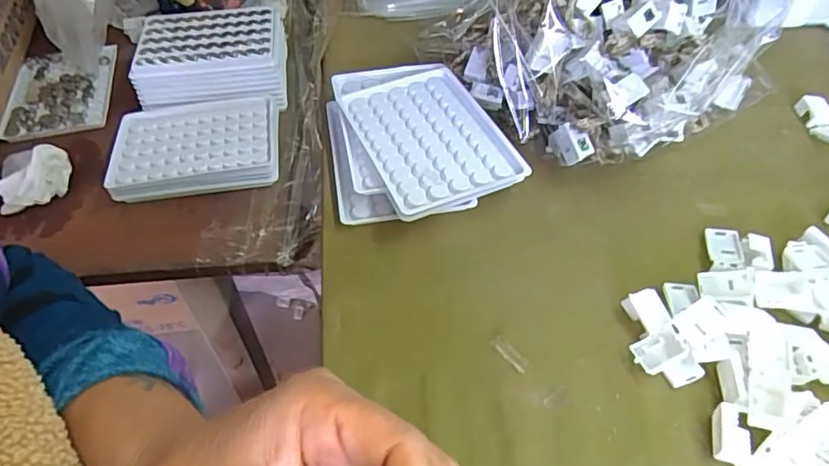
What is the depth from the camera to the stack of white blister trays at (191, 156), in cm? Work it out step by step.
Opposite edges: (109, 160), (278, 139)
True span across the view ≈ 14.3 cm
Span in pixels = sqrt((278 - 109)^2 + (160 - 139)^2) = 170 px
Focal length ≈ 560 px
Depth = focal length * true span / span in pixels = 560 * 14.3 / 170 = 47.1 cm
